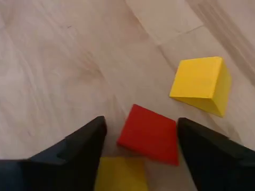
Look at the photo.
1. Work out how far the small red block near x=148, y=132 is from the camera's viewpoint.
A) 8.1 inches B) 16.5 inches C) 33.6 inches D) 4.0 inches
D
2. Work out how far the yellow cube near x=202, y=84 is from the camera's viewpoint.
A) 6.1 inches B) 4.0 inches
B
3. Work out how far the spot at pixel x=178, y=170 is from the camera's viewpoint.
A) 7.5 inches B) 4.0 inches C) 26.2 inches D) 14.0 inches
B
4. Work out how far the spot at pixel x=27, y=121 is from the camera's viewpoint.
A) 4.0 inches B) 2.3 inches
A
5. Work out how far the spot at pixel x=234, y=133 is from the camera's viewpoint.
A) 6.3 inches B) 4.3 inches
B
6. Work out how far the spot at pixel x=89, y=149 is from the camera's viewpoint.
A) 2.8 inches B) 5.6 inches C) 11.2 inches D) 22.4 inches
A
